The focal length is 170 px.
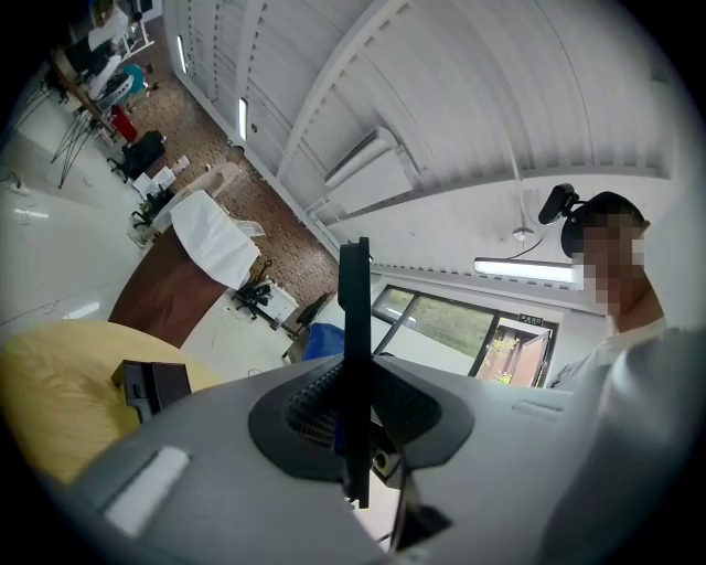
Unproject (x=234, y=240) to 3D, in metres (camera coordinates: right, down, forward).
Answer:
(-0.540, -0.162, 0.638)

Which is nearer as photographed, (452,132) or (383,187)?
(452,132)

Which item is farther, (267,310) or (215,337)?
(267,310)

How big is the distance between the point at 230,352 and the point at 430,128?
130.16 inches

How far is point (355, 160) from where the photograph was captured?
5.867 ft

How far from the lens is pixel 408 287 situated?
3738mm

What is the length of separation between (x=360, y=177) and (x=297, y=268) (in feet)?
9.80

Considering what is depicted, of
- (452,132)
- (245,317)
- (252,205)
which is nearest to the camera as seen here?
(452,132)

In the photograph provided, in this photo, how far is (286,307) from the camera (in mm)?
3899

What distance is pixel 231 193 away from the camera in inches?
123.70

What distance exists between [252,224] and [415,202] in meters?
1.84

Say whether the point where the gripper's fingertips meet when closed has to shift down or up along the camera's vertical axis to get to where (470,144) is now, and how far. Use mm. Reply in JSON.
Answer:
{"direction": "up", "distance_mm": 1287}

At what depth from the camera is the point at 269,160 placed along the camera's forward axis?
333.3 centimetres

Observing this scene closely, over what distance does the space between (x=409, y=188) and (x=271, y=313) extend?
3738 mm

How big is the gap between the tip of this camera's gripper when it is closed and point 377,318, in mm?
3789

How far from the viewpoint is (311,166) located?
283.4 cm

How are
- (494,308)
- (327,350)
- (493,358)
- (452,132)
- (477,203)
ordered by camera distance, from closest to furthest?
(327,350), (452,132), (477,203), (493,358), (494,308)

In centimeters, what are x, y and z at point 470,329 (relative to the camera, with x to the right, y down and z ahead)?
(188.1, 87.2, 234.3)

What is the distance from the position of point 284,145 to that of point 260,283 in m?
2.86

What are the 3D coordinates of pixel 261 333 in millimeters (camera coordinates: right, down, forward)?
(-1746, 1076, 2777)

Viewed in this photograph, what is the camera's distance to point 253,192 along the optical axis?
343.4 cm

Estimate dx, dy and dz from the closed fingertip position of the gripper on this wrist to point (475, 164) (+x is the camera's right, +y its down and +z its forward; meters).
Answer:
(1.176, -1.151, 1.130)

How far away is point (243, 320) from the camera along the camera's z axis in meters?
2.58

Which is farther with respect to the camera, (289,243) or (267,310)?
(289,243)

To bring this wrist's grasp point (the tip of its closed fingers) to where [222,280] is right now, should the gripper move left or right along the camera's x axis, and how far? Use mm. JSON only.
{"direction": "left", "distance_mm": 614}

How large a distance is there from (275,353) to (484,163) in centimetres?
381.3

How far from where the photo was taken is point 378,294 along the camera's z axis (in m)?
4.20
